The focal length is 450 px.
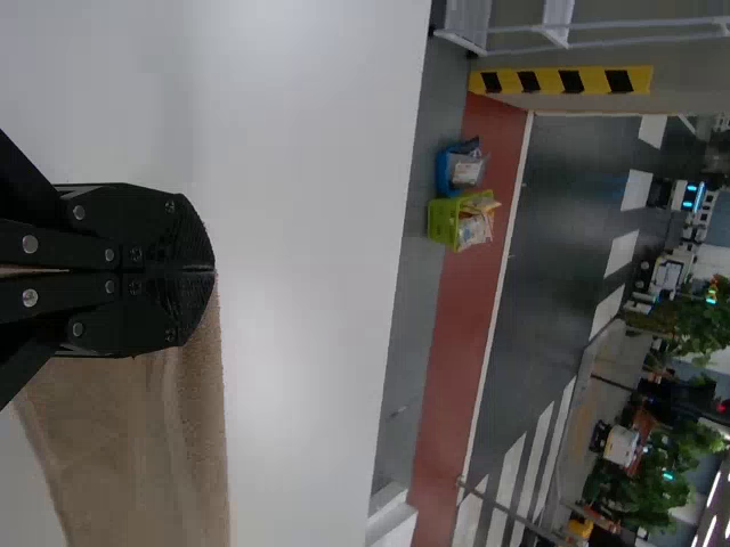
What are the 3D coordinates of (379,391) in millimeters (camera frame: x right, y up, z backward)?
(24, -198, -723)

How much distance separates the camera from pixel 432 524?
3.359m

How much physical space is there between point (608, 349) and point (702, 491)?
26.248 feet

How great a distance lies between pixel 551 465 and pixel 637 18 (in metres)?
6.229

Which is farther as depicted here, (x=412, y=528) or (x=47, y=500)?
(x=412, y=528)

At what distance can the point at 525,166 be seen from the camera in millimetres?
3051

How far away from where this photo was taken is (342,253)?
58.0 cm

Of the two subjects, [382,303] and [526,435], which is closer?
[382,303]

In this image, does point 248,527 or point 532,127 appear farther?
point 532,127

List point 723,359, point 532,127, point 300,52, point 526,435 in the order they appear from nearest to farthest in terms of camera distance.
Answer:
point 300,52 < point 532,127 < point 526,435 < point 723,359

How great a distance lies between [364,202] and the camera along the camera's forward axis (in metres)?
0.588

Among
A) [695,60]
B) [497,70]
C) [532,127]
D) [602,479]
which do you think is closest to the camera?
[695,60]

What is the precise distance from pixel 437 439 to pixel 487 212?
1664 mm

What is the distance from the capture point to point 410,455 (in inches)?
107.89

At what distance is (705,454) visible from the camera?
35.970 feet

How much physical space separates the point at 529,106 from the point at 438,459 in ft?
7.860

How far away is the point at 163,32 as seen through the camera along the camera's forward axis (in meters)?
0.356

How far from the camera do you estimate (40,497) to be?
0.370 m

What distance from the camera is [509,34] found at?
6.663 feet

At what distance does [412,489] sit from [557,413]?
3.692m

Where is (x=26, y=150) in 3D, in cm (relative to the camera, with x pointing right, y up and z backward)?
(-23.5, 8.2, -30.9)

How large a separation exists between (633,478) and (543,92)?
10.360 m

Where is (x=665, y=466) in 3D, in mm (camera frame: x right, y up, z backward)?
(6936, -4559, -10205)
